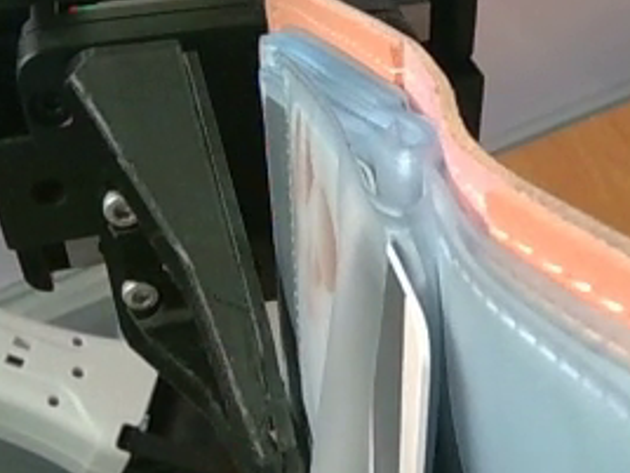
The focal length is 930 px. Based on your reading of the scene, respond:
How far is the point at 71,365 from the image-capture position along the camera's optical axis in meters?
0.457

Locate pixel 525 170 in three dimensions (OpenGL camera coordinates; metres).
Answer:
(0.161, 0.050, -0.699)

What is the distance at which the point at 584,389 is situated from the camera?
2.89 inches

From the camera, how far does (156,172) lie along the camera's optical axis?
15.0 cm

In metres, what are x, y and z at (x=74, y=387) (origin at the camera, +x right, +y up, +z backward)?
(-0.114, -0.072, -0.451)

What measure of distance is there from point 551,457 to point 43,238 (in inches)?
5.57

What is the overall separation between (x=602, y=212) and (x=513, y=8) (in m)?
0.187

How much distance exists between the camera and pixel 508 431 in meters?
0.082

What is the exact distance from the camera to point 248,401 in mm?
132

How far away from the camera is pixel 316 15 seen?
0.129 m

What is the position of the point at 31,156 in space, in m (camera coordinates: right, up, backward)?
(-0.055, 0.015, -0.185)

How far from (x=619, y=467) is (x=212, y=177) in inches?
3.64

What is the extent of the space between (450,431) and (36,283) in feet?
0.442

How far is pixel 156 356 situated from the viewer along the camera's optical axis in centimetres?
17.9

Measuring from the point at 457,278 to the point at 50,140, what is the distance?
115mm

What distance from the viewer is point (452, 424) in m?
0.091

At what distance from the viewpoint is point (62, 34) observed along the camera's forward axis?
169 mm

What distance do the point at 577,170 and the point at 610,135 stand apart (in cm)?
4.2
